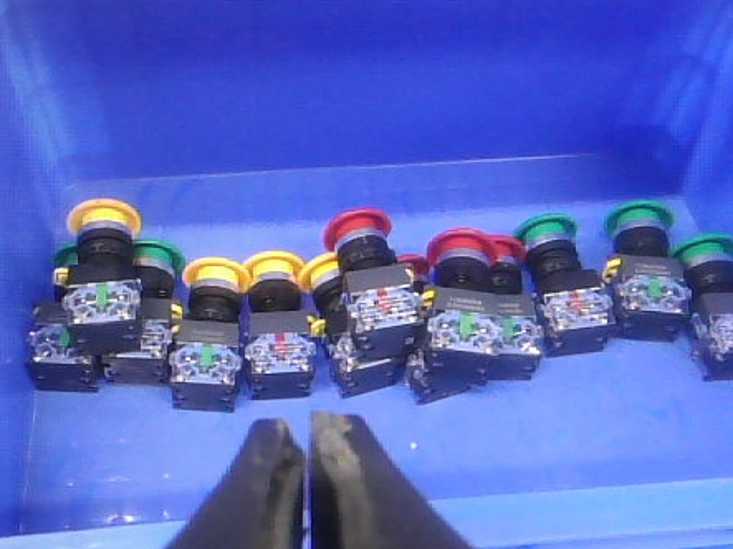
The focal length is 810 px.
depth of the spot at pixel <619, 30> - 19 inches
depth reading for the spot at pixel <330, 184> - 21 inches
nearer the camera, the spot at pixel <210, 510> or the spot at pixel <637, 164> - The spot at pixel <210, 510>
range to the spot at pixel <629, 151> - 22 inches
depth to the spot at pixel <477, 172> - 22 inches
spatial distance the spot at pixel <629, 151> to the spot at pixel <187, 374> - 13 inches
the spot at pixel <187, 374> depth - 16 inches
